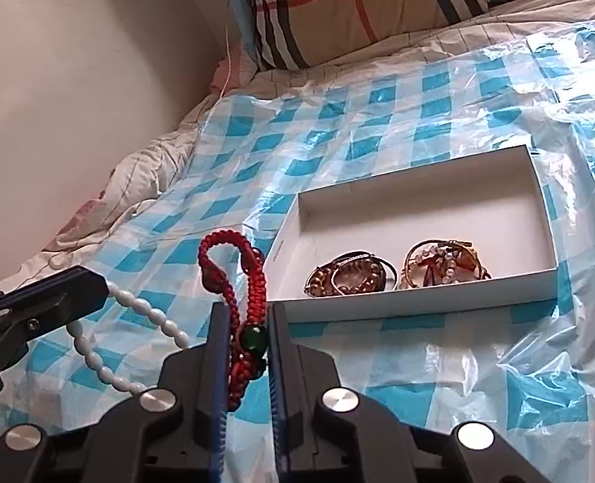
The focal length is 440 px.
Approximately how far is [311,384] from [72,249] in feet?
2.584

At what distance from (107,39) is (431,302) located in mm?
1117

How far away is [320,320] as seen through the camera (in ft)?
1.343

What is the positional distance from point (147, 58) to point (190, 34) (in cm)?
24.1

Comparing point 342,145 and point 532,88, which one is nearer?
point 532,88

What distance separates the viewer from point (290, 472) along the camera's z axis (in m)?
0.069

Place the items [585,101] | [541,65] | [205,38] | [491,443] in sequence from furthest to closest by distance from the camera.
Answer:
[205,38] → [541,65] → [585,101] → [491,443]

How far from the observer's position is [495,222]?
0.406m

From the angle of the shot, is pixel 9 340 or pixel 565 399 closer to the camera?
pixel 9 340

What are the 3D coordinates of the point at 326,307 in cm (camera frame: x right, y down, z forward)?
(2.7, 6.0, 39.4)

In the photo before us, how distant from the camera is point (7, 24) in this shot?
30.42 inches

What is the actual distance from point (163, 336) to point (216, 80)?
0.966 metres

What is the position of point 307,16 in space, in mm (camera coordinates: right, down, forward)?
(37, -584, 1025)

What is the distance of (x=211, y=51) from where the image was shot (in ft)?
4.598

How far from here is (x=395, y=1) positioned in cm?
92.4

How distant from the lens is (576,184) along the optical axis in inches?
14.57

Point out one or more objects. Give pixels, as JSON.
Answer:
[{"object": "red cord bracelet", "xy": [249, 275]}]

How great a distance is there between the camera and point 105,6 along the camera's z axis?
3.374 ft
